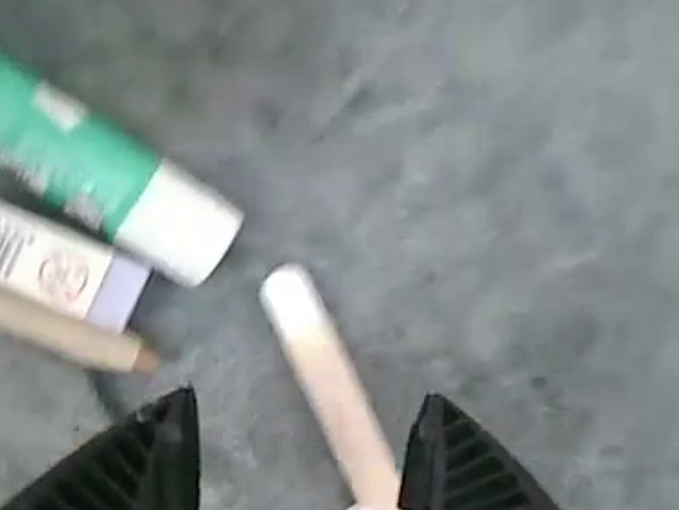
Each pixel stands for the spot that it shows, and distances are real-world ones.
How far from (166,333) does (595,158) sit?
0.379 feet

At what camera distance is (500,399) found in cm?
21.3

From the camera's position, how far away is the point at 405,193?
0.657 ft

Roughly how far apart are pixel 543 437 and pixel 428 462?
0.356 ft

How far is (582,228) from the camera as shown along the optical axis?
0.213 metres

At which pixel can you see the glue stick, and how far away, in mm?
[38, 146], 162 mm

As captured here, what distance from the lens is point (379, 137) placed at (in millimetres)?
197

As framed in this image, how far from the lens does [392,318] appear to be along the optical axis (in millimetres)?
203

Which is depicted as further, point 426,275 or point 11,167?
point 426,275

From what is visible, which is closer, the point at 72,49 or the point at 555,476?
the point at 72,49

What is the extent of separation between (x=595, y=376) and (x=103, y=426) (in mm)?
127

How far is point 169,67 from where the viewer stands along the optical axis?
183mm

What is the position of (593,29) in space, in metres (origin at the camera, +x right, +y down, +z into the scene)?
(0.062, -0.055, 0.208)

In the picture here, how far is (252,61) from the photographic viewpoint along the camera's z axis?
0.615ft

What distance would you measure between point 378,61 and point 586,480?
0.405 feet

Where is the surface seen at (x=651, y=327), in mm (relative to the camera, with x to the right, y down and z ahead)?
(82, 19, 221)

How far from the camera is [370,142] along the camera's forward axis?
0.197 metres

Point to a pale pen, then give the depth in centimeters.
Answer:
(326, 388), 19.8 centimeters
